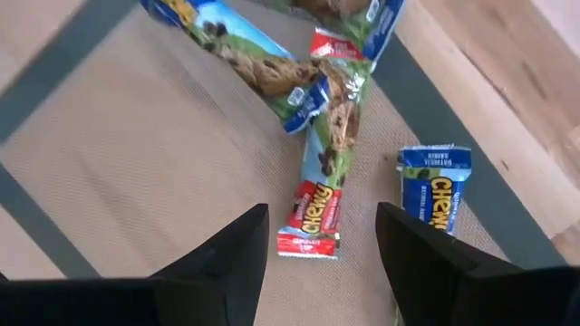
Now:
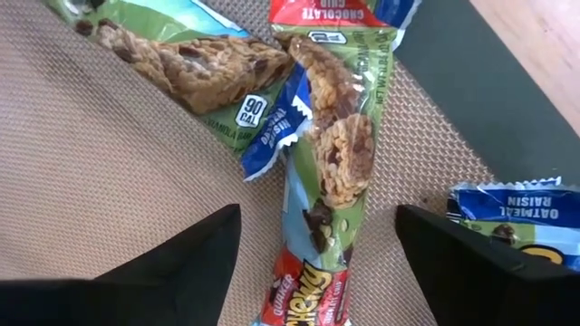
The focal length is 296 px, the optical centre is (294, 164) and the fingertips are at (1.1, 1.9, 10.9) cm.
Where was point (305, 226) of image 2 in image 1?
[319, 163]
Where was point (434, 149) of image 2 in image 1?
[391, 128]
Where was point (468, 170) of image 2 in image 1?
[408, 141]
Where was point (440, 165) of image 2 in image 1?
[394, 137]
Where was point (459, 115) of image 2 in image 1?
[404, 109]
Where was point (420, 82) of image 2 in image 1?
[385, 92]
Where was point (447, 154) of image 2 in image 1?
[397, 131]
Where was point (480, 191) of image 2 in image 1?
[414, 150]
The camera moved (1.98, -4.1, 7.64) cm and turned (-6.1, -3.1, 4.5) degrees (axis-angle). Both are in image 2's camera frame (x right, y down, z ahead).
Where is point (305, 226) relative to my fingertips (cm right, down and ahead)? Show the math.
Same point in image 1: (319, 163)
Lens distortion: small
Without the rotation = (319, 163) rotated by (6.1, 3.1, -4.5) degrees = (334, 129)
Parallax in y = 129 - 226 = -97 px
Pixels from centre = 129 - 164 = -35 px
Depth = (focal length × move down - pixels from centre × move ahead) / parallax = (296 × (-4.1) - (-35) × 7.64) / (-97) = (-1213.6 - (-267.4)) / (-97) = -946.2 / (-97) = 9.8 cm
Right of the camera = (x - centre x) × depth / focal length = (305 - 294) × 9.8 / 296 = 0.4 cm
Down from the camera = (y - centre y) × depth / focal length = (226 - 164) × 9.8 / 296 = 2.1 cm
From the fingertips = (right, down, depth) - fingertips = (0.4, 2.1, 9.8) - (1.1, 1.9, 10.9) = (-0.7, 0.2, -1.1) cm
Between the fingers? yes
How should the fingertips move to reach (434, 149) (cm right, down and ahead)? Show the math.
Same point in image 1: (391, 128)
Lens distortion: small
Without the rotation = (391, 128) rotated by (6.1, 3.1, -4.5) degrees = (407, 86)
Parallax in y = 86 - 149 = -63 px
Pixels from centre = 86 - 164 = -78 px
Depth = (focal length × move down - pixels from centre × move ahead) / parallax = (296 × (-4.1) - (-78) × 7.64) / (-63) = (-1213.6 - (-595.92)) / (-63) = -617.68 / (-63) = 9.8 cm
Right of the camera = (x - centre x) × depth / focal length = (434 - 294) × 9.8 / 296 = 4.6 cm
Down from the camera = (y - centre y) × depth / focal length = (149 - 164) × 9.8 / 296 = -0.5 cm
From the fingertips = (right, down, depth) - fingertips = (4.6, -0.5, 9.8) - (1.1, 1.9, 10.9) = (3.5, -2.4, -1.1) cm
Between the fingers? no
